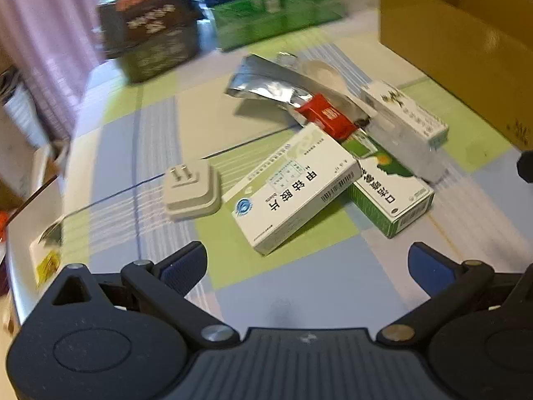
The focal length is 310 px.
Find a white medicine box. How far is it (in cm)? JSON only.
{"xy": [294, 187], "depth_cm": 28.3}
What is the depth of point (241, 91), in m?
0.368
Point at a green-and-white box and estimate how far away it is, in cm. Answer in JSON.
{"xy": [391, 191], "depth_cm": 28.2}
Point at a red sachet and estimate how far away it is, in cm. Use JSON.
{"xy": [325, 115], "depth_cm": 33.3}
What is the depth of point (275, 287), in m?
0.264
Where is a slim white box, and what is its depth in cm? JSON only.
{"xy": [406, 112], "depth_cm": 36.1}
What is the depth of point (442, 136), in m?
0.345
